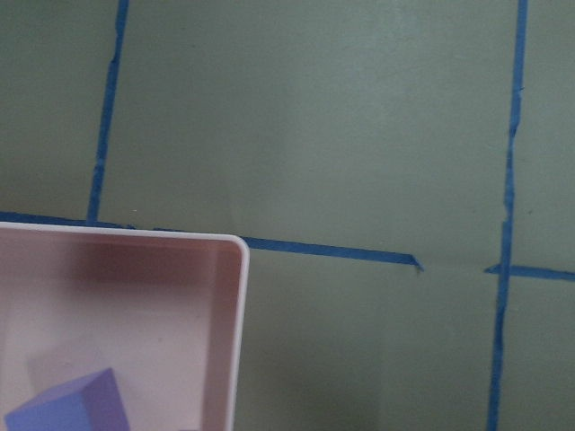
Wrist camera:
what depth is the spot at x=284, y=91 at
(Unit: metres) No need to be exact.
Roughly 0.41 m from the viewpoint.

does the camera sit more than 0.2 m from the spot at x=554, y=352
yes

Say how far the spot at x=305, y=61 is from the spot at x=275, y=345. (Unit: metres) No need to be exact.
0.28 m or so.

what is distance of the spot at x=16, y=334 to the camera
(Unit: metres) No need to be exact.
Depth: 0.38 m.

Say the depth of the spot at x=305, y=61. (Unit: metres) No need to be exact.
The camera is 0.42 m from the spot at x=305, y=61.

What's the depth of the spot at x=275, y=345 in this frame? (Unit: metres) No need to be exact.
The depth is 0.39 m.

